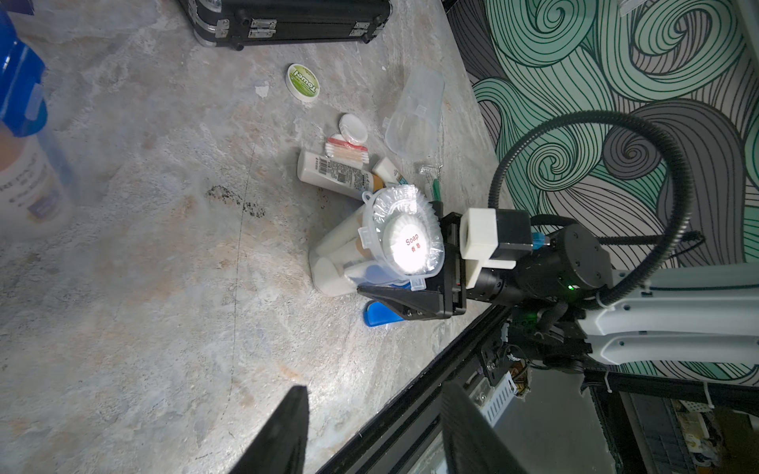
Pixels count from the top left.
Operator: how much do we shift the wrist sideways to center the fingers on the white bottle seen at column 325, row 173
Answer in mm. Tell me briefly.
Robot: Estimate: 59 mm left.
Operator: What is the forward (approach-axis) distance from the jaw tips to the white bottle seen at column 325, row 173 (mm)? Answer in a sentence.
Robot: The white bottle seen at column 325, row 173 is 261 mm ahead.
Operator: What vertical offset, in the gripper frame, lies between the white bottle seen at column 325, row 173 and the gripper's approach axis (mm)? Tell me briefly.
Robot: A correction of 12 mm up.
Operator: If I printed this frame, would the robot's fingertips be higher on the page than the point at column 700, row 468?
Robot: Yes.
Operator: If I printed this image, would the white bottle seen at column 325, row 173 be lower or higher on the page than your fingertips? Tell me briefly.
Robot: In the image, the white bottle seen at column 325, row 173 appears higher than the fingertips.
